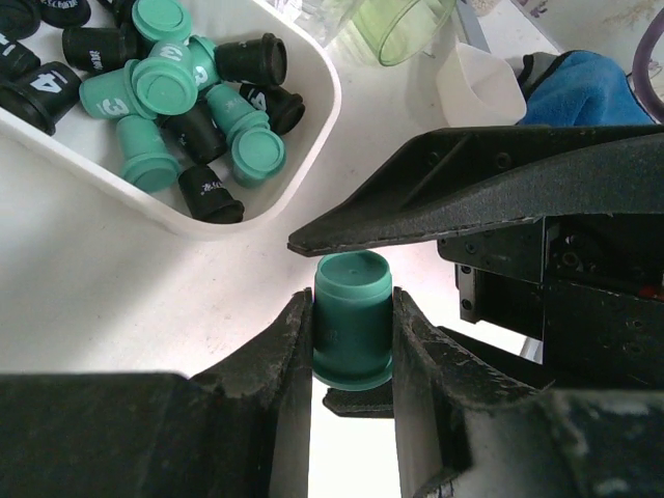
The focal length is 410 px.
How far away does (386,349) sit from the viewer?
0.432 feet

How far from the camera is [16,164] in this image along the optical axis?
24.5 cm

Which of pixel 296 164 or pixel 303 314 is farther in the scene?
pixel 296 164

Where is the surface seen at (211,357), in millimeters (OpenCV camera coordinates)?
(-79, 69, 264)

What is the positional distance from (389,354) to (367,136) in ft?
0.85

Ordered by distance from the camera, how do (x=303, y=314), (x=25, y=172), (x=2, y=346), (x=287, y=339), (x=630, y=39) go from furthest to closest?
(x=630, y=39) > (x=25, y=172) > (x=2, y=346) > (x=303, y=314) > (x=287, y=339)

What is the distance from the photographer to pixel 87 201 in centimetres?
25.6

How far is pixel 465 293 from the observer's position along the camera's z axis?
19.5 centimetres

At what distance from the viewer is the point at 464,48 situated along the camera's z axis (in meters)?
0.37

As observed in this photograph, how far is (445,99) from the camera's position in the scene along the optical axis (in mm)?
379

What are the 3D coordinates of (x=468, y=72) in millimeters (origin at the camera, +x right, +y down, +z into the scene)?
(127, -167, 377)

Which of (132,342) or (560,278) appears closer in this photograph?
(560,278)

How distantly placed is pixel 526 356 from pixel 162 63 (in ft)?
1.18

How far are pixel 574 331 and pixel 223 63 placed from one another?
0.852 ft

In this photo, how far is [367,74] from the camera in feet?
1.22

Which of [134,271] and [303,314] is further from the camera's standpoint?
[134,271]

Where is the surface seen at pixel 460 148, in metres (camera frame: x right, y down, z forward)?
(0.046, -0.037, 0.148)

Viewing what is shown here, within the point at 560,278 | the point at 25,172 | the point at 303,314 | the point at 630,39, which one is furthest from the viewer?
the point at 630,39

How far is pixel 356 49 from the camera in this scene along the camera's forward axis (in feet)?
1.22

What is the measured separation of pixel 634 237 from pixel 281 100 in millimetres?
235

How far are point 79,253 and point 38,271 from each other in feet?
0.08

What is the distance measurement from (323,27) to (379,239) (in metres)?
0.29

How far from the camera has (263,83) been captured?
0.28 metres
